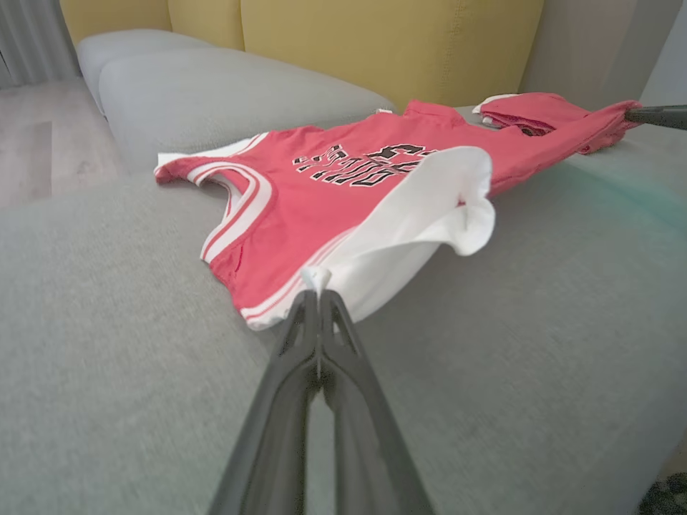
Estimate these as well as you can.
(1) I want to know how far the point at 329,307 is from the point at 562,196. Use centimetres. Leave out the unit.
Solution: 35.7
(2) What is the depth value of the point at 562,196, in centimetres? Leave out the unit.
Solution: 36.3
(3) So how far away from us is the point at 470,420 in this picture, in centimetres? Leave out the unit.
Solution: 18.3
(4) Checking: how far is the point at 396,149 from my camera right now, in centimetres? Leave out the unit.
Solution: 39.8
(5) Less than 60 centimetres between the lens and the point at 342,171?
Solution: Yes.
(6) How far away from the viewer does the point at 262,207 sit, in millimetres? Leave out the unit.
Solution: 269
